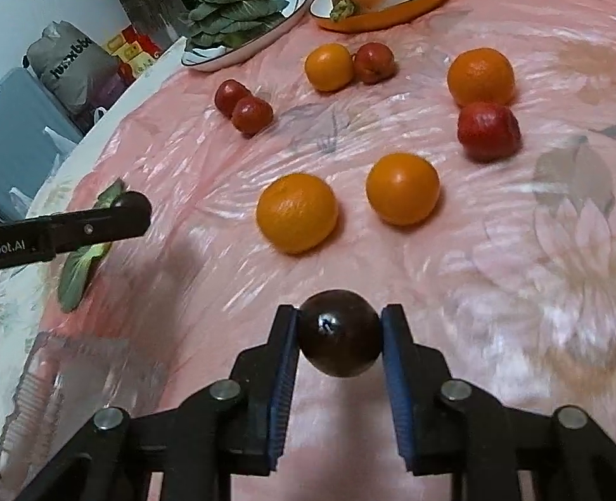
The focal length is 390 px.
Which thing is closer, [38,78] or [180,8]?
[38,78]

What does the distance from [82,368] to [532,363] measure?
10.73 inches

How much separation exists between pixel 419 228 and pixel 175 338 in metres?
0.15

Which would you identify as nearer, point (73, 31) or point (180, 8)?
point (73, 31)

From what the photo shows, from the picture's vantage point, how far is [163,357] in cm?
21.2

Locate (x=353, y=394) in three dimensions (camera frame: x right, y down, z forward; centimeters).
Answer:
(1.7, 5.8, 14.9)

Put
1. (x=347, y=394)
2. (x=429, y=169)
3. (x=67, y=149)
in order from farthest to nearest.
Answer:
(x=67, y=149)
(x=429, y=169)
(x=347, y=394)

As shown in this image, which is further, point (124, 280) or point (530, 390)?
point (124, 280)

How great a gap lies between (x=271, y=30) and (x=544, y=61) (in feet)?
0.98

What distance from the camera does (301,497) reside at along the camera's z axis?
12.9 centimetres

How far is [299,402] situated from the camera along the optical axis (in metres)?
0.16

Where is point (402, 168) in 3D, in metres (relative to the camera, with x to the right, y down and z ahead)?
(0.046, -0.039, 0.182)

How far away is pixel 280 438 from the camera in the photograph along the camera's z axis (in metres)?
0.08

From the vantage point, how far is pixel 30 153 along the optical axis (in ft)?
3.65

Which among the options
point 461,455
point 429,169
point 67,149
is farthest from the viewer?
point 67,149

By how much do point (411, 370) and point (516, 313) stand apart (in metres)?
0.08

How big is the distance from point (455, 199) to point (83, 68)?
1563mm

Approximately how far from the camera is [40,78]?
1.17 meters

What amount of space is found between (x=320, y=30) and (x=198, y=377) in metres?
0.36

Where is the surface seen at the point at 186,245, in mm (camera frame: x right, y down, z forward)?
(-82, -3, 255)

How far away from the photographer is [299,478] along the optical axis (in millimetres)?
135

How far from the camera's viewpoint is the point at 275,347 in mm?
99

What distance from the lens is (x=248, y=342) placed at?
187 millimetres
